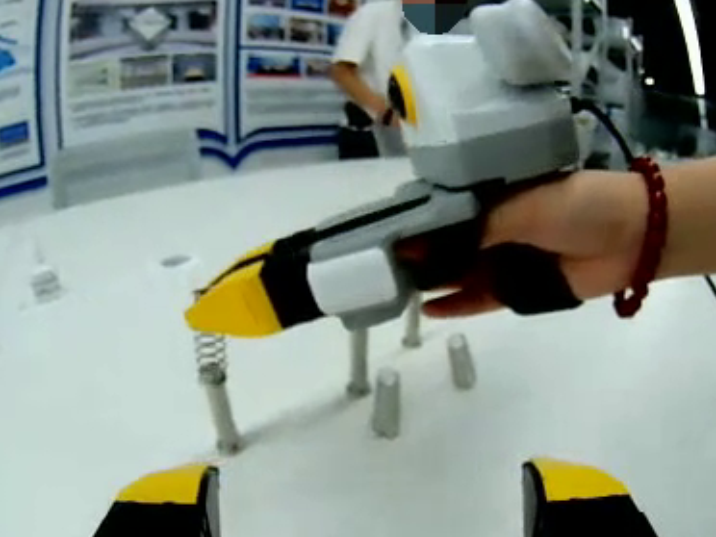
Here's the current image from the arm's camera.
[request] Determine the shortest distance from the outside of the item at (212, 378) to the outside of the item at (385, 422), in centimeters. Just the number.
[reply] 7.8
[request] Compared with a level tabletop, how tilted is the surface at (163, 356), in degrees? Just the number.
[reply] 0
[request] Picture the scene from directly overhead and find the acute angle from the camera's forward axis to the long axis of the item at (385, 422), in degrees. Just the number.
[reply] 4
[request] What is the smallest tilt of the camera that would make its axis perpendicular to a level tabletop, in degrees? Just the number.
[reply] 68
